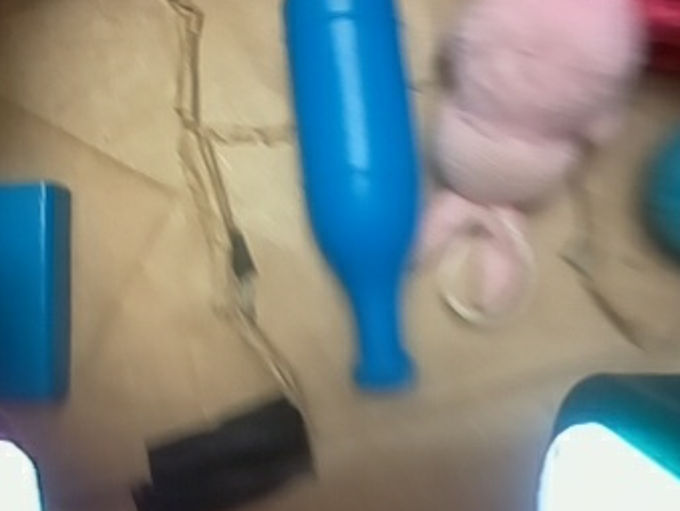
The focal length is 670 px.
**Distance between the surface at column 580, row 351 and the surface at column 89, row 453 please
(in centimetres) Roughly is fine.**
Estimated: 15 centimetres.

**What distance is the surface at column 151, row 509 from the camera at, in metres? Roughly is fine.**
Approximately 0.20 metres.

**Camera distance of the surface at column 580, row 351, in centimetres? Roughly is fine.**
I'd estimate 20 centimetres.

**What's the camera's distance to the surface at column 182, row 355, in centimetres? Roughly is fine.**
Its depth is about 20 centimetres.

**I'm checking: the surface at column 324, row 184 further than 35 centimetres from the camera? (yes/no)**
no

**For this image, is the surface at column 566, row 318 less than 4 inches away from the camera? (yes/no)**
no

